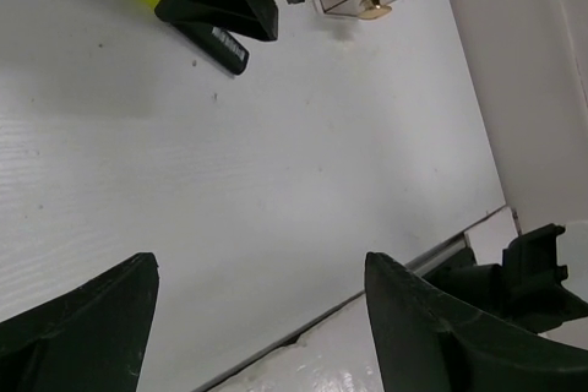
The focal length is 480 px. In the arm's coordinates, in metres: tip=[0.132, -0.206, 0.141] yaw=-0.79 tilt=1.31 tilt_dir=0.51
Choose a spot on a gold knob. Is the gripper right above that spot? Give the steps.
Gold knob: pixel (375, 10)
Spot straight below the gripper: (71, 302)
Offset right in the picture: about 0.247 m
Offset up in the picture: about 0.303 m
Picture right, in the arm's axes = (cos(yaw), sin(yaw)) = (cos(-0.79), sin(-0.79)) = (0.704, -0.710)
Picture up, in the arm's axes = (-sin(yaw), cos(yaw)) = (0.710, 0.704)
Move = offset right * picture right + offset up * picture up = 0.247 * (0.704, -0.710) + 0.303 * (0.710, 0.704) = (0.389, 0.038) m
New position = tip + move = (0.132, -0.206) + (0.389, 0.038) = (0.521, -0.168) m
Length of the move = sqrt(0.389^2 + 0.038^2) = 0.391 m
Lined up (within 0.02 m)? 0.391 >= 0.02, so no
